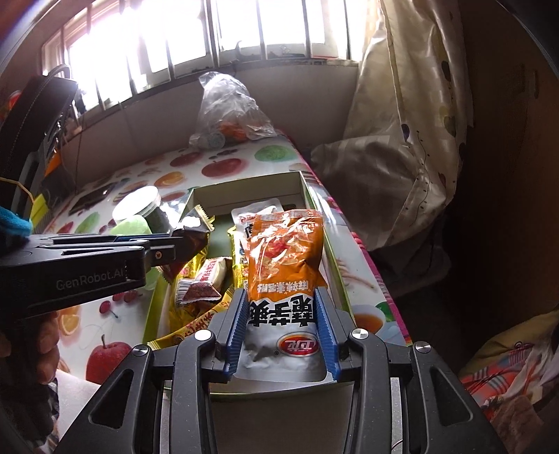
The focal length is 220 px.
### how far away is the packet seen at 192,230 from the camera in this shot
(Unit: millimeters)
About 152mm.

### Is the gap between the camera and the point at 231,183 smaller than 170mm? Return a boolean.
False

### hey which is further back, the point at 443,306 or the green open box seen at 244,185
I'd go with the point at 443,306.

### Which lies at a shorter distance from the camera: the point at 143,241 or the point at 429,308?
The nearer one is the point at 143,241.

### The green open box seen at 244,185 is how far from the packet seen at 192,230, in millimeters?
The distance is about 139mm.

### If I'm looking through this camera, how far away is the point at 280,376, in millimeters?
Its depth is about 92mm.

